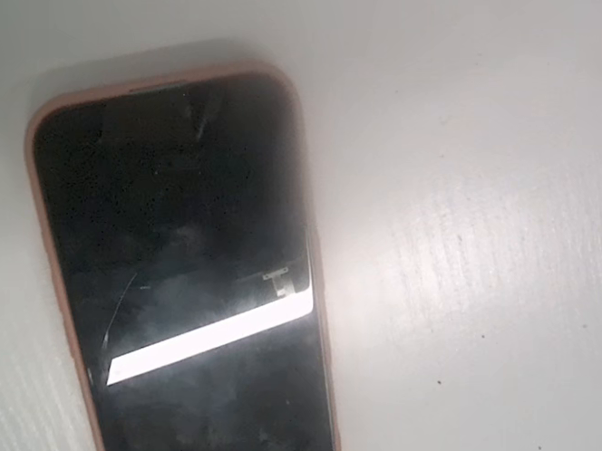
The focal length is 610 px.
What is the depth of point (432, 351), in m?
0.200
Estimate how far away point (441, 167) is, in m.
0.184
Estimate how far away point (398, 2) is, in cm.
17.0
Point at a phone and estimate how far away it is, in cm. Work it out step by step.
Position in the image: (164, 166)
Endpoints: (72, 349), (321, 299)
Span in pixels = √((321 - 72)² + (349 - 299)²) = 254 px
Physical span ≈ 7.3 cm
Depth = focal length · physical span / span in pixels = 610 · 7.3 / 254 = 17.5 cm
